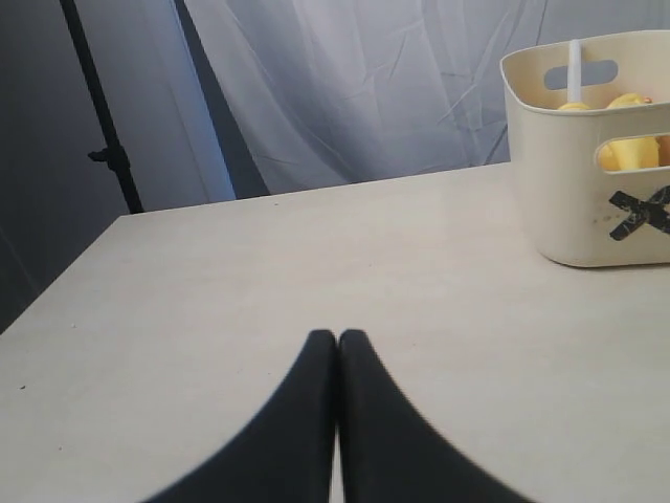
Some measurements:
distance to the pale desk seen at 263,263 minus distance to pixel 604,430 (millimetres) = 249
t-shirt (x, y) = No t-shirt in this image
